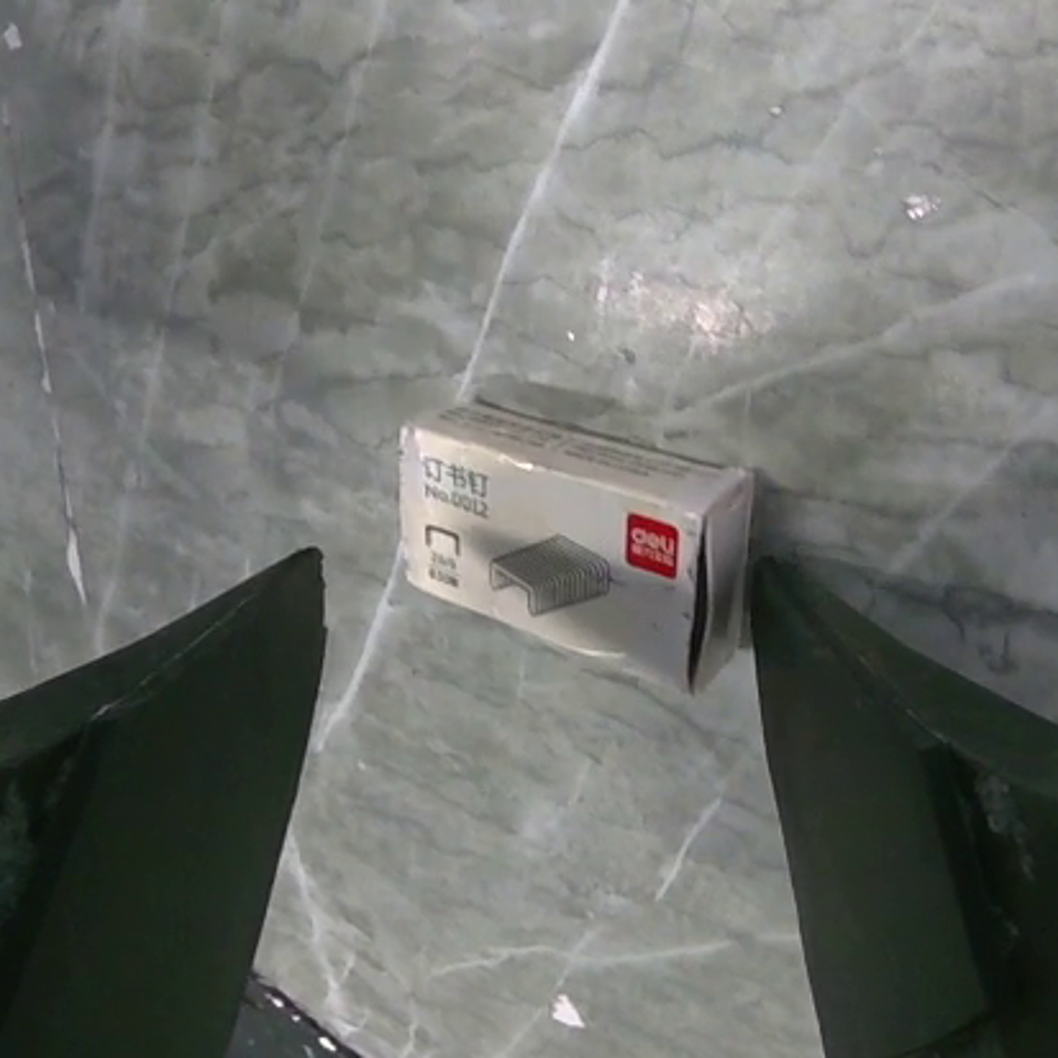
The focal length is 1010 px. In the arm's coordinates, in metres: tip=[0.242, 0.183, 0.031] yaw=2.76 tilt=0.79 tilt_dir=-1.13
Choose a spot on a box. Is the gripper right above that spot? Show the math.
Box: pixel (595, 541)
Spot straight below the gripper: (553, 573)
Offset right in the image ~ 0.008 m
Offset up in the image ~ 0.007 m
Image right, in the arm's axes = (cos(yaw), sin(yaw)) = (cos(2.76), sin(2.76)) = (-0.928, 0.372)
Image up, in the arm's axes = (-sin(yaw), cos(yaw)) = (-0.372, -0.928)
Move = offset right * image right + offset up * image up = 0.008 * (-0.928, 0.372) + 0.007 * (-0.372, -0.928) = (-0.010, -0.004) m
New position = tip + move = (0.242, 0.183) + (-0.010, -0.004) = (0.232, 0.179) m
Length of the move = sqrt((-0.010)**2 + (-0.004)**2) = 0.011 m
Lined up (within 0.02 m)? 0.011 < 0.02, so yes
